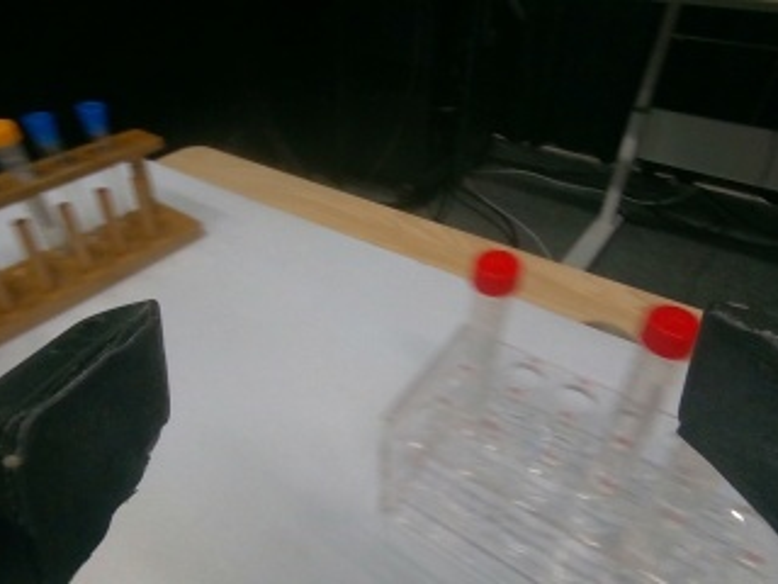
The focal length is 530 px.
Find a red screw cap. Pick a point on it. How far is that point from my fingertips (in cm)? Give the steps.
Where the fingertips would meet: at (410, 321), depth ≈ 11.2 cm
Red screw cap: at (672, 322), depth ≈ 19.3 cm
Ahead = object depth − fingertip depth = 19.3 − 11.2 = 8.1 cm
Right of the fingertips ≈ 10.3 cm
Down from the fingertips ≈ 0.5 cm
Straight-line distance = √(ahead² + right² + down²) = √(8.1² + 10.3² + 0.5²) = 13.1 cm
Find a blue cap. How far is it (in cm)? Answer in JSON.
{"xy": [91, 113], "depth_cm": 39.5}
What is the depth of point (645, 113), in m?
1.446
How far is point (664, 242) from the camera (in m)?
1.627
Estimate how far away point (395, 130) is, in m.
1.575
